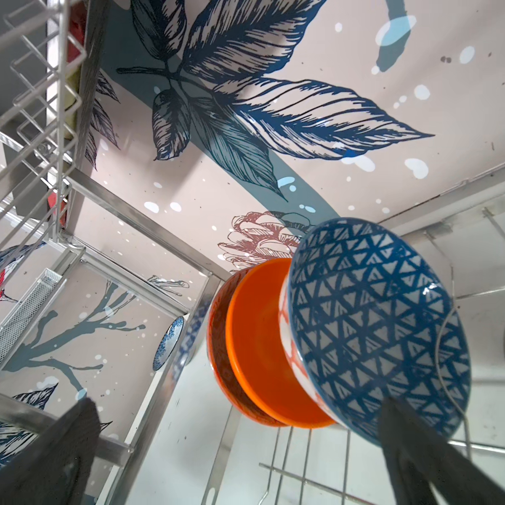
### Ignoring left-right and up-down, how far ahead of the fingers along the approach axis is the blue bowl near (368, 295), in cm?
Approximately 9.9 centimeters.

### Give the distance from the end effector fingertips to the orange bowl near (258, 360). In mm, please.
Approximately 111 millimeters.

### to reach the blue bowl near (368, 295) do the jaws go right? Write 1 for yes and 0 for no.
1

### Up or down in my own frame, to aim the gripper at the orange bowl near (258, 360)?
Down.

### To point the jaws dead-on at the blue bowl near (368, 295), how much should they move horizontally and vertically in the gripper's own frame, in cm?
Right 9.1 centimeters, then down 2.8 centimeters.

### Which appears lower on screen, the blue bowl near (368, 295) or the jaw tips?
The jaw tips.

